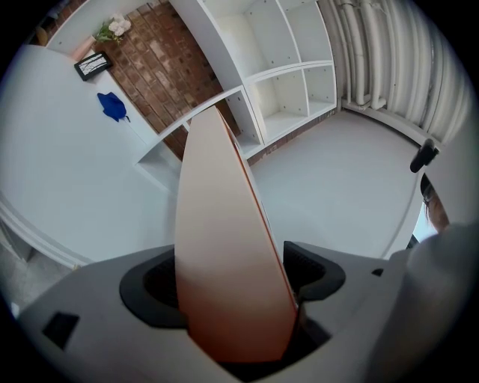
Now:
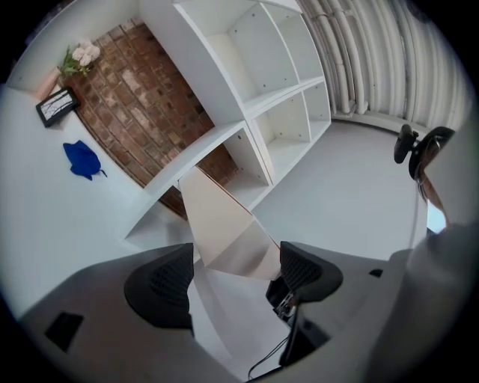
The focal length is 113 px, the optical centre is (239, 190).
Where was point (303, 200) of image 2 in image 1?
[295, 172]
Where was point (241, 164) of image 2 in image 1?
[241, 126]
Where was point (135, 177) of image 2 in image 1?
[152, 126]
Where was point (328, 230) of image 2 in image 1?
[312, 201]
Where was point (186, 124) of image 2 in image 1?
[200, 88]
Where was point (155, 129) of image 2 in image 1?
[174, 89]
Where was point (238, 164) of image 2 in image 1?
[239, 126]
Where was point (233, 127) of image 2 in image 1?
[232, 89]
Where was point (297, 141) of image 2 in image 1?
[297, 114]
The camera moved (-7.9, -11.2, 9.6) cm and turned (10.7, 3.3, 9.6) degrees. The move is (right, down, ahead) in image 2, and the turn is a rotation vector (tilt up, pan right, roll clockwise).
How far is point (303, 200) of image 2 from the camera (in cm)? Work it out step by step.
Same point in image 1: (295, 172)
Lens distortion: too large to triangulate
Estimated depth ≈ 67.0 cm
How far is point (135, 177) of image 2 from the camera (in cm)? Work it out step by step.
Same point in image 1: (152, 126)
Lens distortion: too large to triangulate
Estimated depth ≈ 41.0 cm
